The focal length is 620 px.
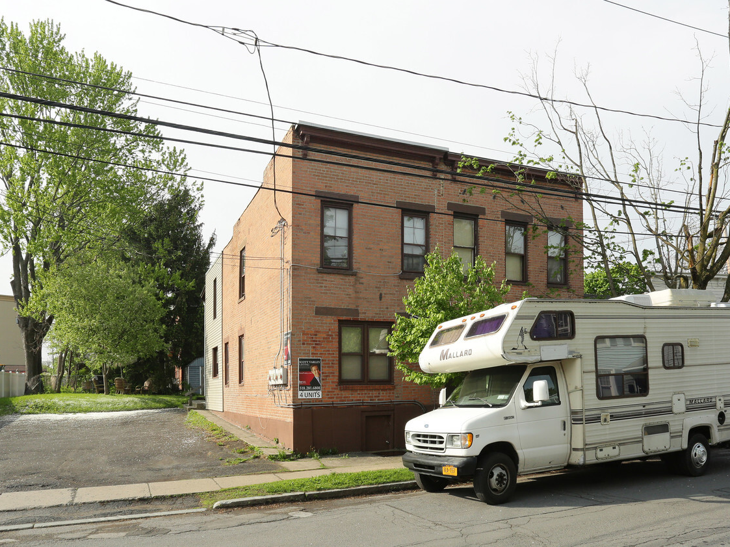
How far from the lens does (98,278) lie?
34.5 meters

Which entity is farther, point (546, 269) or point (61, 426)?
point (61, 426)

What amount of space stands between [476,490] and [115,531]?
5071 millimetres

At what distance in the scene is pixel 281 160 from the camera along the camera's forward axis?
16.1 m

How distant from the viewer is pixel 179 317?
44.6 metres

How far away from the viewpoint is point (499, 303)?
13.1 meters

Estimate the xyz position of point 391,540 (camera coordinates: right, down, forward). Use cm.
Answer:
(31, 316, 736)

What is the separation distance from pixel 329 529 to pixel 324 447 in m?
6.35

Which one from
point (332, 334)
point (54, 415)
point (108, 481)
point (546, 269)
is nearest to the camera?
point (108, 481)

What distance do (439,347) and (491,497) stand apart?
2.93 meters

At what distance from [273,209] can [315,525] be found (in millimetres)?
9886

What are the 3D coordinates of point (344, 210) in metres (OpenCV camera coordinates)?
(-0.52, -1.57, 15.55)

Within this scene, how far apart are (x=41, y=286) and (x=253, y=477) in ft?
92.9

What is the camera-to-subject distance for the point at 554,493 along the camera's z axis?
32.6ft

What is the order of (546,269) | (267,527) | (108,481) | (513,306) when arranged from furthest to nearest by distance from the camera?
(546,269), (108,481), (513,306), (267,527)

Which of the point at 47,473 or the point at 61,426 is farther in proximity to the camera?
the point at 61,426

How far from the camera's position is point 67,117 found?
3085 cm

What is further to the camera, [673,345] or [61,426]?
[61,426]

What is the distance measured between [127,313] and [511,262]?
24765 millimetres

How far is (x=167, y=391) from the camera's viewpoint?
43.8 m

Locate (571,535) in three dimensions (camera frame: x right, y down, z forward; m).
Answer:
(2.44, 3.10, 7.32)

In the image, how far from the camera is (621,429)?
10.4 metres

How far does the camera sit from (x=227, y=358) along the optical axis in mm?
24240
